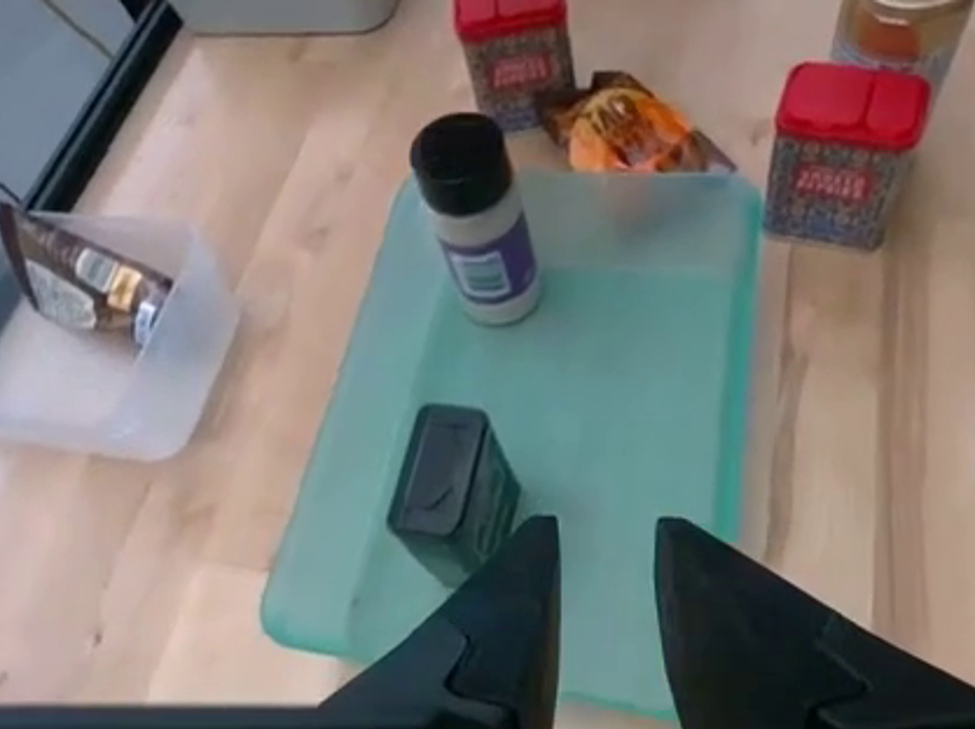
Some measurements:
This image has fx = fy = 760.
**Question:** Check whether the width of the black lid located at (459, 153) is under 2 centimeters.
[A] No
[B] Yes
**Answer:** A

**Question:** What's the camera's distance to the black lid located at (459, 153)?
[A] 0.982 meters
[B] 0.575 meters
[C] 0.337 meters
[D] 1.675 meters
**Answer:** C

